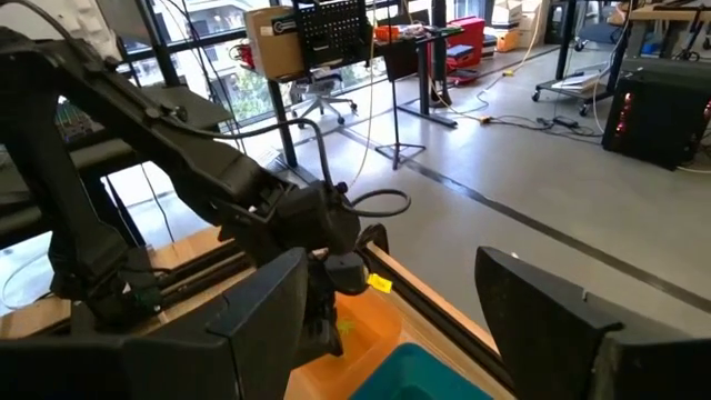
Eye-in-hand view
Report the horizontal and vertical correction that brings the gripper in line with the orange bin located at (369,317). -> Pointing the fingers straight at the orange bin located at (369,317) calls for a shift of 0.001 metres left and 0.287 metres down.
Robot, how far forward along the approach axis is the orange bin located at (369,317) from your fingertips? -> To be level with the orange bin located at (369,317), the gripper must still advance 0.332 metres.
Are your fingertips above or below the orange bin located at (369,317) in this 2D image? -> In the 2D image, the fingertips are above the orange bin located at (369,317).
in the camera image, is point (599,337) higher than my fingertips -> No.
